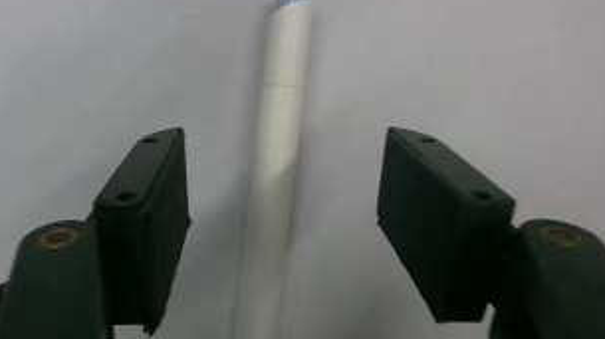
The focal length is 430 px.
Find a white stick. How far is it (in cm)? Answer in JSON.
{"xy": [286, 56], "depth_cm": 12.4}
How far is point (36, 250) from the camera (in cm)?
6.8
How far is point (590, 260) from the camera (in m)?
0.066
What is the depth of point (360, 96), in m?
0.135
